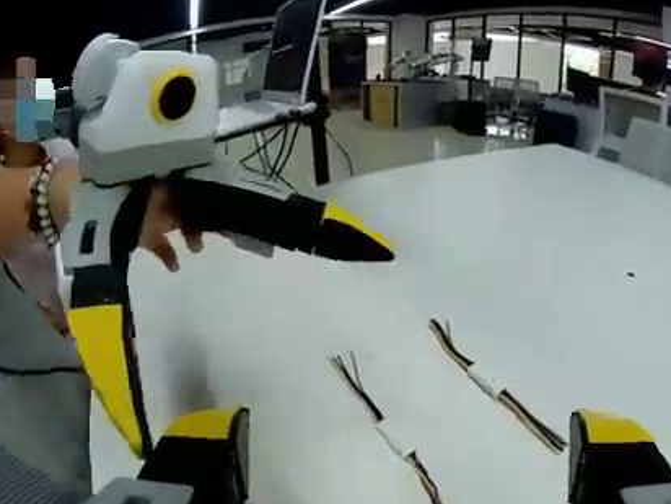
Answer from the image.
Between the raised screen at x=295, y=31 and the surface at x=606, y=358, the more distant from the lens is the raised screen at x=295, y=31.
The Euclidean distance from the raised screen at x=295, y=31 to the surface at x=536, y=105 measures 191 in.
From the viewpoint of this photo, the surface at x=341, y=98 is 215 in away.
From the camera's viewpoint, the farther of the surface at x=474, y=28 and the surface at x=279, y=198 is the surface at x=474, y=28.
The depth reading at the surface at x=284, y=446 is 8 in.
